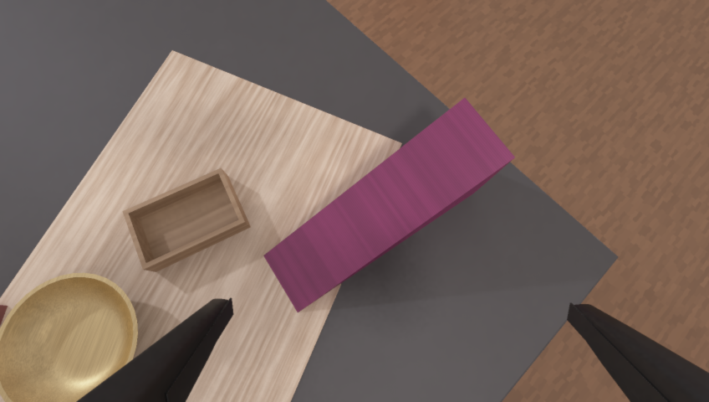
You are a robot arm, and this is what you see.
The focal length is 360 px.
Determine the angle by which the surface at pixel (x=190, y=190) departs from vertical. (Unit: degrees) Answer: approximately 3°
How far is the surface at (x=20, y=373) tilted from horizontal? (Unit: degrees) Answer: approximately 53°
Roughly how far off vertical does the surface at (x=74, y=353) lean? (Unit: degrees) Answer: approximately 90°
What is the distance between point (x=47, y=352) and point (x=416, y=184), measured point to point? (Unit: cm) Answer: approximately 29 cm
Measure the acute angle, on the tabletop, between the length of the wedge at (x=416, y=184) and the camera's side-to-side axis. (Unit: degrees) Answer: approximately 34°
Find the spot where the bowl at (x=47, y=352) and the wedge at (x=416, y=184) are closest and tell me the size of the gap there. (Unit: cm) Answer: approximately 9 cm
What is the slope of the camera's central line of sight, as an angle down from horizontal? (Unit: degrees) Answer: approximately 74°
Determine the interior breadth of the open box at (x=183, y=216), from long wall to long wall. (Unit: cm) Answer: approximately 4 cm
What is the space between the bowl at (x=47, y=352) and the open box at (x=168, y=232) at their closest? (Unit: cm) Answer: approximately 2 cm
